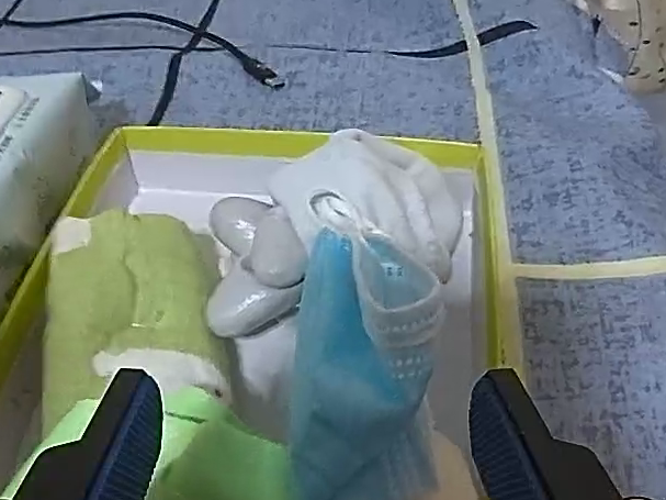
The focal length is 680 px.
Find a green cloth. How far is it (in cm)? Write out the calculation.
Pixel: (134, 289)
Edges: (45, 323), (208, 297)
Span in pixels = √((208 - 45)² + (323 - 297)²) = 165 px
Physical span ≈ 5.3 cm
Distance from the camera = focal length × physical span / span in pixels = 680 × 5.3 / 165 = 21.8 cm
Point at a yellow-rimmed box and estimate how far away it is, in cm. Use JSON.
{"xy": [146, 169], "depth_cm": 28.0}
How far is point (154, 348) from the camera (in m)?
0.192
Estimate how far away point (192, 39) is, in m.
0.390
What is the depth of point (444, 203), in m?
0.231
